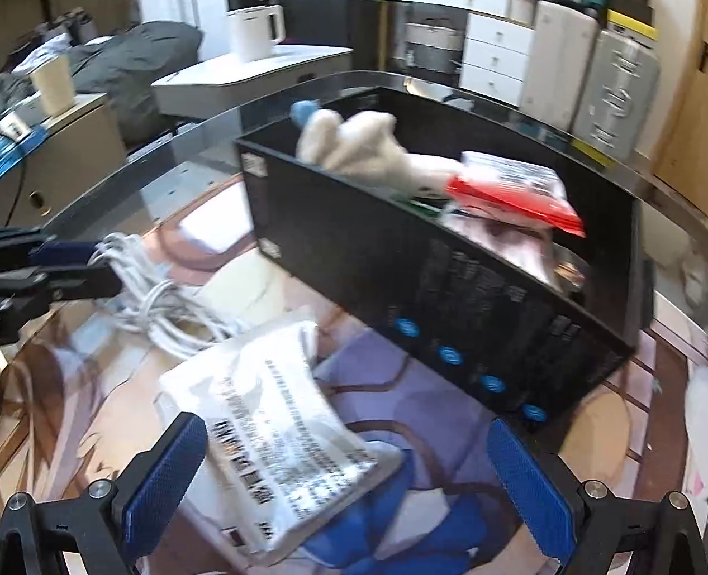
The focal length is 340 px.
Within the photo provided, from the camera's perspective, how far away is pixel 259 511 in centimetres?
9.7

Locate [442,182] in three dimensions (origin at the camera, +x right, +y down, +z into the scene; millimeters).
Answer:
(41, -50, 152)

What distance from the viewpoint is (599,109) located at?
1.175m

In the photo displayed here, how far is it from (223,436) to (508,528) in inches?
4.64

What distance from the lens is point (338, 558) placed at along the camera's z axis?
0.096 metres

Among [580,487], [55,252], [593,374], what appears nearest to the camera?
[580,487]

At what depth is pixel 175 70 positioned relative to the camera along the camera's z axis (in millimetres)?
1294

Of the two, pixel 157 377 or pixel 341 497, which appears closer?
pixel 341 497

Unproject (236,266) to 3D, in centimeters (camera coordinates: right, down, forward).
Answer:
(-6.7, -1.3, 19.0)

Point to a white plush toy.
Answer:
[359, 148]

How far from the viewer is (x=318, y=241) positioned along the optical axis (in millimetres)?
145

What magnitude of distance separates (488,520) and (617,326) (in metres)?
0.088

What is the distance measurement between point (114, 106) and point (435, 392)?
175.9 cm

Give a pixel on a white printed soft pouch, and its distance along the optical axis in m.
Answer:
(275,432), 0.109 m

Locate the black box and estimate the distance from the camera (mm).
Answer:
(442,282), 111 mm

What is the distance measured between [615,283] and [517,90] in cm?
185.8

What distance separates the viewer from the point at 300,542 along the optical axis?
99mm

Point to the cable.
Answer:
[163,298]

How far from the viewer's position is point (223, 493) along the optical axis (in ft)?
0.358

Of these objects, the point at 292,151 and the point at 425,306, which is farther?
the point at 292,151

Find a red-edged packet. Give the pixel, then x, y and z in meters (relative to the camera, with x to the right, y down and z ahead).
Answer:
(515, 192), at (0.069, -0.042, 0.132)

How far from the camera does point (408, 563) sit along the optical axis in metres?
0.094
